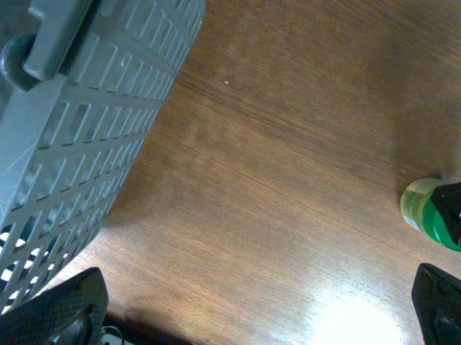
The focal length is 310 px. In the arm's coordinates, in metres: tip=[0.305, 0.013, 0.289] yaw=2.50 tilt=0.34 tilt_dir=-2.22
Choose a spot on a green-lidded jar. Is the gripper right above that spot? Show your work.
Green-lidded jar: pixel (418, 209)
Going straight down, the gripper lands at: (261, 173)
Offset right in the image ≈ 0.170 m
Offset up in the image ≈ -0.030 m
Image right, in the arm's axes = (cos(yaw), sin(yaw)) = (cos(2.50), sin(2.50)) = (-0.801, 0.598)
Image up, in the arm's axes = (-sin(yaw), cos(yaw)) = (-0.598, -0.801)
Move = offset right × image right + offset up × image up = 0.170 × (-0.801, 0.598) + (-0.030) × (-0.598, -0.801) = (-0.118, 0.126) m
Goal = tip + move = (0.305, 0.013) + (-0.118, 0.126) = (0.187, 0.139) m
Distance to move = √((-0.118)² + 0.126²) = 0.173 m
Lined up (within 0.02 m)? 0.173 ≥ 0.02, so no
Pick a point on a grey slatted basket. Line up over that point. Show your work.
Grey slatted basket: pixel (76, 123)
Going straight down, the gripper lands at: (261, 173)
Offset right in the image ≈ -0.109 m
Offset up in the image ≈ 0.052 m
Image right, in the arm's axes = (cos(yaw), sin(yaw)) = (cos(2.50), sin(2.50)) = (-0.801, 0.598)
Image up, in the arm's axes = (-sin(yaw), cos(yaw)) = (-0.598, -0.801)
Move = offset right × image right + offset up × image up = -0.109 × (-0.801, 0.598) + 0.052 × (-0.598, -0.801) = (0.056, -0.107) m
Goal = tip + move = (0.305, 0.013) + (0.056, -0.107) = (0.361, -0.094) m
Distance to move = √(0.056² + (-0.107)²) = 0.121 m
Lined up before moving (within 0.02 m)? 0.121 ≥ 0.02, so no
